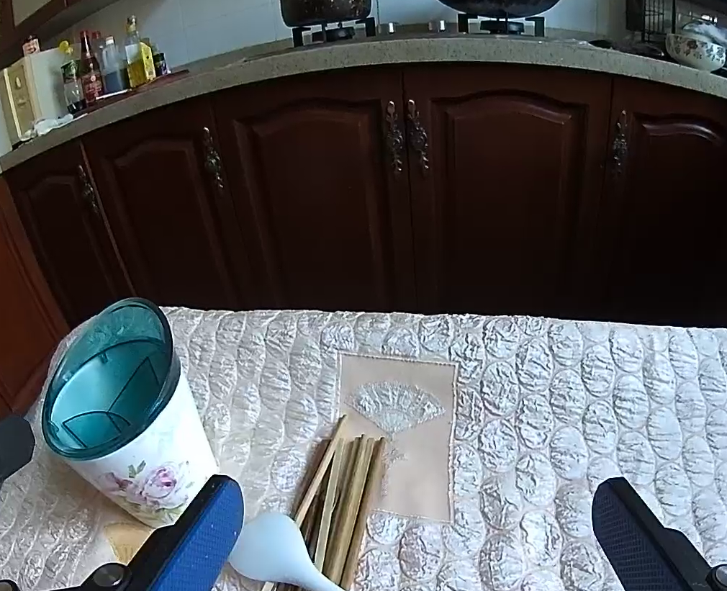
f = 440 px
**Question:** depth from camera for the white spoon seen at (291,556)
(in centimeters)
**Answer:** approx. 26.0 cm

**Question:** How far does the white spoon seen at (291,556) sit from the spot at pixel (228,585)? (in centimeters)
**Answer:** approx. 5.2 cm

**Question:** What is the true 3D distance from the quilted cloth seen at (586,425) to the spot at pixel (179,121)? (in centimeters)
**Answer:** approx. 94.0 cm

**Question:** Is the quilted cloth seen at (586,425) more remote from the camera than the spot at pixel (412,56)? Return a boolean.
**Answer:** false

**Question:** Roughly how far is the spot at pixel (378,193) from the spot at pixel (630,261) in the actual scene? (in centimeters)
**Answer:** approx. 57.6 cm

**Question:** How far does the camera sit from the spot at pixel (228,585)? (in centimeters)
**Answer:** approx. 24.8 cm

